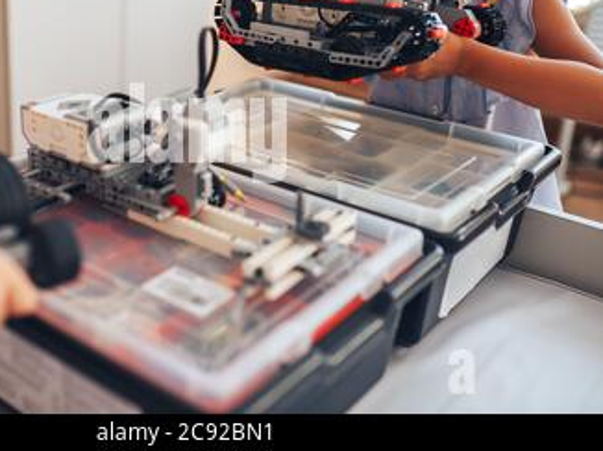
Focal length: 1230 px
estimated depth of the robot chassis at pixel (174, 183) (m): 1.053
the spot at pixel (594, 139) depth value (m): 2.768
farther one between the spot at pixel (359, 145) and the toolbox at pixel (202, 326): spot at pixel (359, 145)
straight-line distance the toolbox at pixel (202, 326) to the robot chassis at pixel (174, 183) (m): 0.160
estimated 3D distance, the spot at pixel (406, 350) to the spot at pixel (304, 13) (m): 0.336
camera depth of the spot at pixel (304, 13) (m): 1.197
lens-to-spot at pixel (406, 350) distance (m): 1.101
